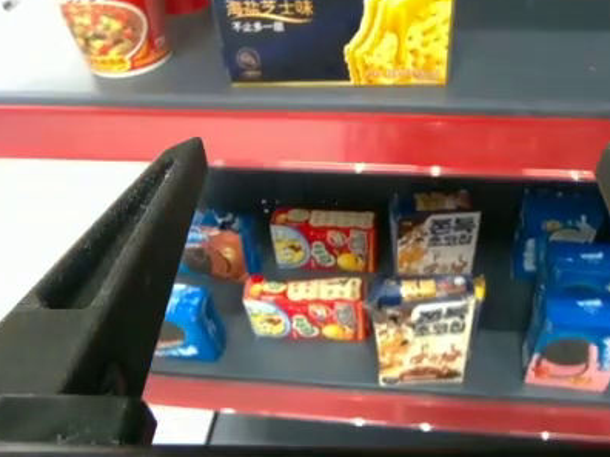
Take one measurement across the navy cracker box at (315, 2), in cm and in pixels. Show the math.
Real size ~ 15.8 cm
Edges: (213, 4), (454, 1)
Size in the image = sqrt((454 - 213)**2 + (4 - 1)**2) = 241 px
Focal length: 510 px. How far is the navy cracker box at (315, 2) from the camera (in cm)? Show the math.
Depth = focal length * real size / size in the image = 510 * 15.8 / 241 = 33.4 cm
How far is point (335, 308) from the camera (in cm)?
62.2
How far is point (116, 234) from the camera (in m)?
0.095
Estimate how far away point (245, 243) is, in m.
0.712
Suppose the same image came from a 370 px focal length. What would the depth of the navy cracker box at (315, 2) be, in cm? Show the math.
Depth = focal length * real size / size in the image = 370 * 15.8 / 241 = 24.3 cm
